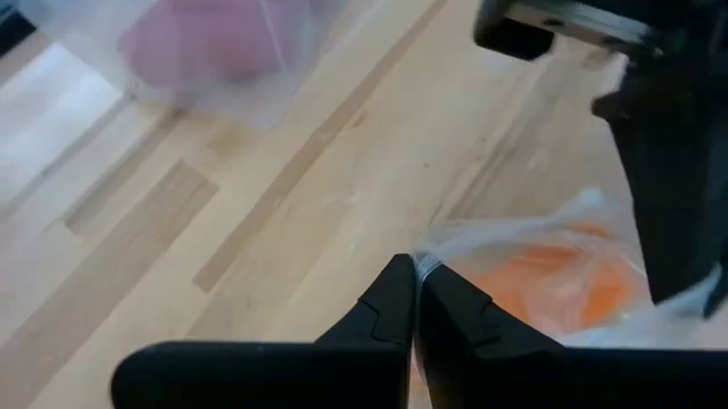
[request] For this image, determine the depth of pixel (x=104, y=117).
A: 16.2cm
B: 8.9cm
C: 29.5cm
D: 53.8cm
[reply] C
[request] Compute the depth difference, pixel (x=537, y=80) minus pixel (x=172, y=316).
A: 2.3cm
B: 4.7cm
C: 9.7cm
[reply] B
[request] Measure pixel (x=154, y=331) to pixel (x=538, y=116), straight line.
A: 29.3cm
B: 63.5cm
C: 298.5cm
D: 137.6cm
[reply] A
[request] Identify the one closer to the camera: pixel (x=538, y=116) or pixel (x=704, y=205).
A: pixel (x=538, y=116)
B: pixel (x=704, y=205)
[reply] B
